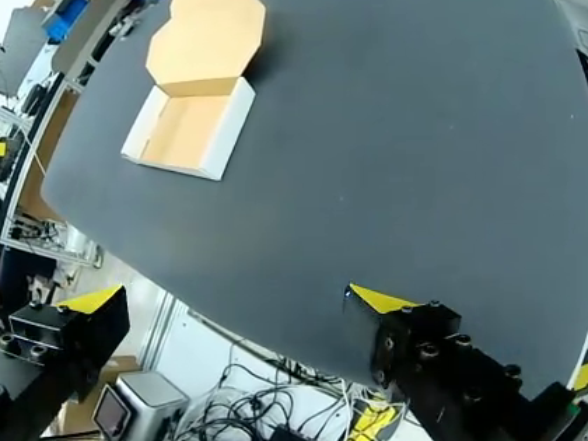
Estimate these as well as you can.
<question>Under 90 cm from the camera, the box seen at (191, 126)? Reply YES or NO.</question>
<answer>YES</answer>
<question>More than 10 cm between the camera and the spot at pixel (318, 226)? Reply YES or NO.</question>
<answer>YES</answer>
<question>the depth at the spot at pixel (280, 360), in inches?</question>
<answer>38.1</answer>
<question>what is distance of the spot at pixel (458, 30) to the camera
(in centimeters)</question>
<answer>29.2</answer>
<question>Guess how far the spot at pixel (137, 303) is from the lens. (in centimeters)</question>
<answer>131.4</answer>
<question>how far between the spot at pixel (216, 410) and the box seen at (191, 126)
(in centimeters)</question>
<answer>102.0</answer>
